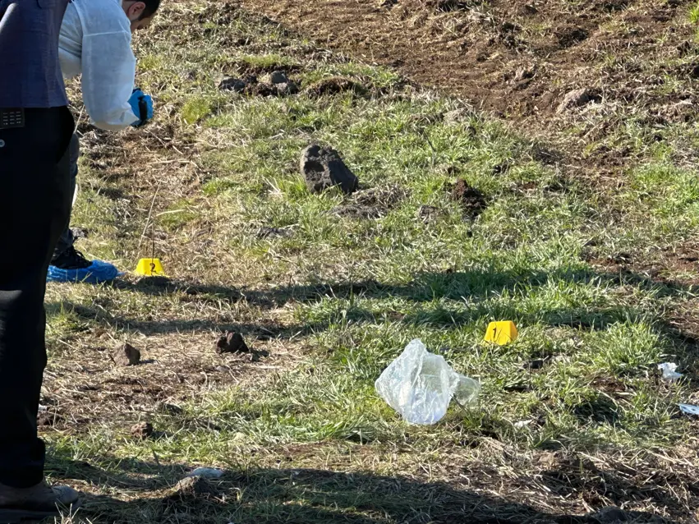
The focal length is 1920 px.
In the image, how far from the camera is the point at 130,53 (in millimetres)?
5793

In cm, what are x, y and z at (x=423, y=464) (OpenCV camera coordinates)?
(28, 77, 727)

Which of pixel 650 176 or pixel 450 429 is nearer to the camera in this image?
pixel 450 429

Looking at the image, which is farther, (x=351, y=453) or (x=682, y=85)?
(x=682, y=85)

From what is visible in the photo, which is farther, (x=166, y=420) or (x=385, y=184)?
(x=385, y=184)

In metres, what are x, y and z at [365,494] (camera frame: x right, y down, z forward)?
(0.06, 0.81, 6.71)

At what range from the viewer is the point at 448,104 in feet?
51.6

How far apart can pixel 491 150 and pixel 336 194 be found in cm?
150

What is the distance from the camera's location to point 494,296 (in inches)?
408

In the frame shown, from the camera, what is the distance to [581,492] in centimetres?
702

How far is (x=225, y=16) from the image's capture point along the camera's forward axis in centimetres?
2012

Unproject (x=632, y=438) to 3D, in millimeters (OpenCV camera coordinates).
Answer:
(1151, 721, 7824)

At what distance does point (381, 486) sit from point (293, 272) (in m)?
4.48

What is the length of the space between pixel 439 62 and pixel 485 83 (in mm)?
1000

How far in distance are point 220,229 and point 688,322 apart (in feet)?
12.7

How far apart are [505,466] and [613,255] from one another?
4341mm

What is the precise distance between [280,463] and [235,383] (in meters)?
1.61

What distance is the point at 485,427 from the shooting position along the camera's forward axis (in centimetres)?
789

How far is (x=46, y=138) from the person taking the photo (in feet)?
18.4

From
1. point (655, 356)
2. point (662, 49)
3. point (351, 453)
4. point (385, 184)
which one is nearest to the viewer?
point (351, 453)

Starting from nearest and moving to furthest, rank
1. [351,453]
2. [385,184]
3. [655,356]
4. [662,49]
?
1. [351,453]
2. [655,356]
3. [385,184]
4. [662,49]

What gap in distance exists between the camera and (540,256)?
1128 cm

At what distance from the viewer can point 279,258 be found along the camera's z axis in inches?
462
